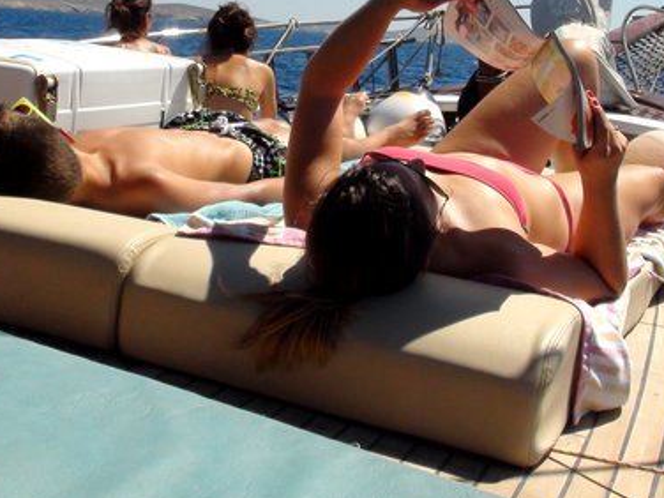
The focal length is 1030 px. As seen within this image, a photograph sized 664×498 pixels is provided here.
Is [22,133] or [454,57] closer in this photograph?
[22,133]

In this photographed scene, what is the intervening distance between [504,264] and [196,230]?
0.73m

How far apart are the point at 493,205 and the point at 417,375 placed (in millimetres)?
851

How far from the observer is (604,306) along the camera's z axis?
2.52m

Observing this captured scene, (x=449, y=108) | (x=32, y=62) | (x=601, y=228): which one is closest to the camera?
(x=601, y=228)

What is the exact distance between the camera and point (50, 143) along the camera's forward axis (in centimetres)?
278

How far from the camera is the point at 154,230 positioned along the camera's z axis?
2440mm

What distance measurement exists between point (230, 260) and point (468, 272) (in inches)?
21.5

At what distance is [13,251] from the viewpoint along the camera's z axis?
237cm

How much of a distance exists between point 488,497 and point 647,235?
2.42m

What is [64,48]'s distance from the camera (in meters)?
4.21

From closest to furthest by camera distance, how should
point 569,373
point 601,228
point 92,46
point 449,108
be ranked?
point 569,373
point 601,228
point 92,46
point 449,108

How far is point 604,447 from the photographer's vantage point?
6.97ft

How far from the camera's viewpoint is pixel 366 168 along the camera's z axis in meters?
2.22

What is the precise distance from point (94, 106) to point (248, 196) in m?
1.00

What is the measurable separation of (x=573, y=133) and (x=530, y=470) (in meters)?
0.76

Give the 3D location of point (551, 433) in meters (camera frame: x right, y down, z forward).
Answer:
(0.42, 0.35, 2.02)

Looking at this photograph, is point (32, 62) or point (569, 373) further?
point (32, 62)

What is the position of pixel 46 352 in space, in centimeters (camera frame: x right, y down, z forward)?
(-46, 17, 164)

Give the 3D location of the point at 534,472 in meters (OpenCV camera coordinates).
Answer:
(0.38, 0.42, 2.00)

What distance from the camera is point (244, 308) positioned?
7.08ft

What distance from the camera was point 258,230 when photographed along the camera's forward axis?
97.2 inches

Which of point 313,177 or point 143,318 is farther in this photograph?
point 313,177
